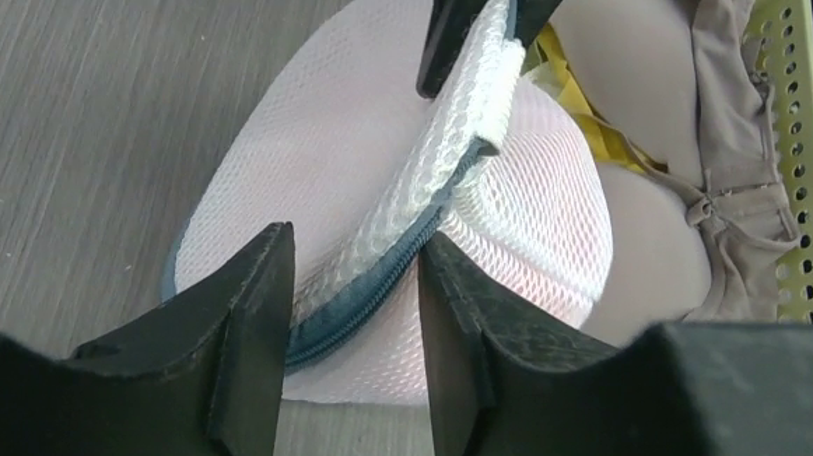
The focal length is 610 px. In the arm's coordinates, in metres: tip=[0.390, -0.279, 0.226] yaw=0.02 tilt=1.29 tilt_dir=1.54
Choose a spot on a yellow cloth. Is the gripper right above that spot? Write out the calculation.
Yellow cloth: pixel (605, 140)
Spot straight below the gripper: (353, 238)
Error right in the picture ≈ 0.181 m
Error up in the picture ≈ 0.121 m
Picture right, in the arm's axes = (cos(yaw), sin(yaw)) = (cos(0.02), sin(0.02)) = (1.000, 0.020)
Picture up, in the arm's axes = (-sin(yaw), cos(yaw)) = (-0.020, 1.000)
Move = error right × picture right + error up × picture up = 0.181 × (1.000, 0.020) + 0.121 × (-0.020, 1.000) = (0.179, 0.125) m
New position = tip + move = (0.390, -0.279) + (0.179, 0.125) = (0.569, -0.154) m
Length of the move = √(0.179² + 0.125²) = 0.218 m
Lined up (within 0.02 m)? 0.218 ≥ 0.02, so no
